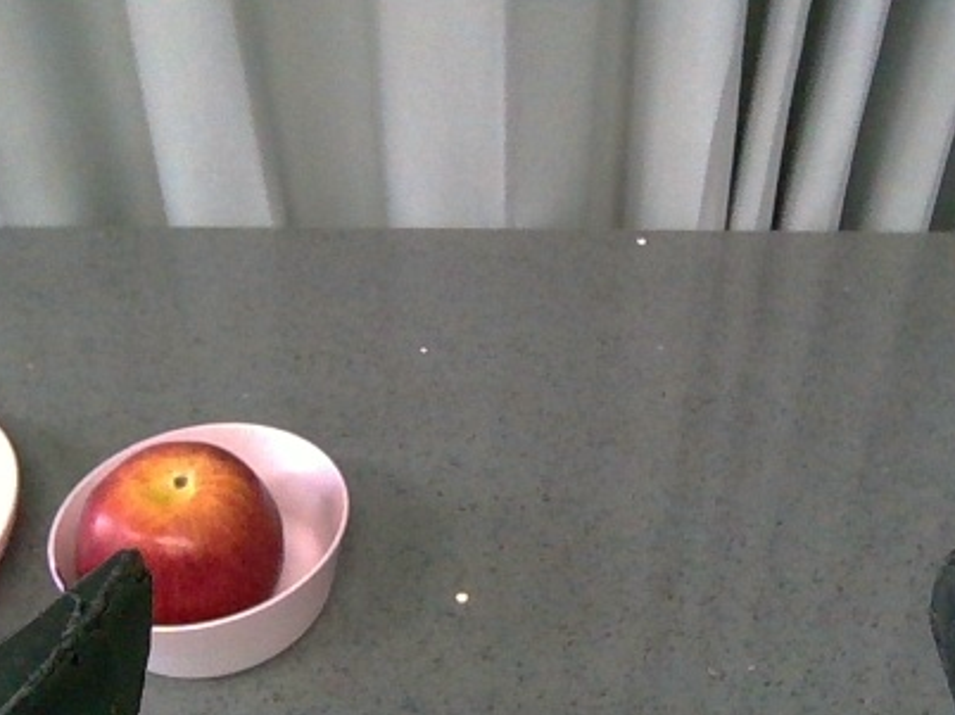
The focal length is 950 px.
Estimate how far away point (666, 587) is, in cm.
41.2
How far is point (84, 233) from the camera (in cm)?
71.5
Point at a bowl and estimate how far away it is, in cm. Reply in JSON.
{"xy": [302, 478], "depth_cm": 42.0}
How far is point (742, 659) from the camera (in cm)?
38.1
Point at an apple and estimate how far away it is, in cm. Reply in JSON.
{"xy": [181, 502], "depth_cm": 35.6}
